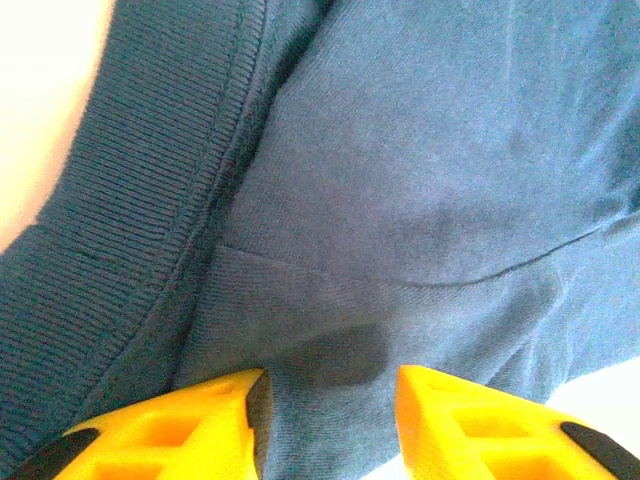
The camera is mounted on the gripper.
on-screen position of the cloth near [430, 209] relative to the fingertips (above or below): Above
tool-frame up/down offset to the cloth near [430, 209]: 3 cm up
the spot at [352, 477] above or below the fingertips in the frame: Below
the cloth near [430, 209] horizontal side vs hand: Right
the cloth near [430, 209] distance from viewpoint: 11 cm
